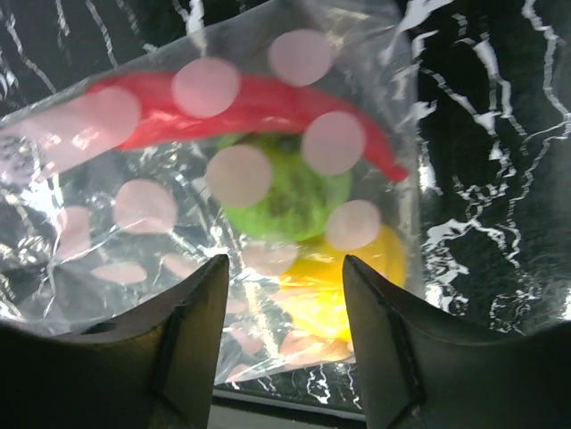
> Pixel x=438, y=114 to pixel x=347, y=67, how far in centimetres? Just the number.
5.5
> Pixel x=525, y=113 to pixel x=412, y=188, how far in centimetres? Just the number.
6.8
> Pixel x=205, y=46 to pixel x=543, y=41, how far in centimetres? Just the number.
17.4
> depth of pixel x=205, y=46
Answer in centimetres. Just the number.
20.7
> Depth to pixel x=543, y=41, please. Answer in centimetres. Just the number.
15.8
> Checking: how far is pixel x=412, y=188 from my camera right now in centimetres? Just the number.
21.3
